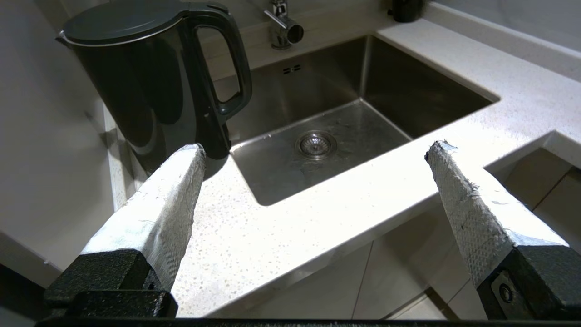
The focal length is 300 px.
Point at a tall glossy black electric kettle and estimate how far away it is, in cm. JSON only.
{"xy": [154, 82], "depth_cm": 33.4}
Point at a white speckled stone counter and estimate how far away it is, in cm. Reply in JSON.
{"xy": [253, 245], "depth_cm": 37.5}
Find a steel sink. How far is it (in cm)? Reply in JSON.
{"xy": [317, 136], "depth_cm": 84.5}
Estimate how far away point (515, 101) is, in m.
0.545
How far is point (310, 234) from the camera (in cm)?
38.2
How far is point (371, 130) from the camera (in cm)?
85.3
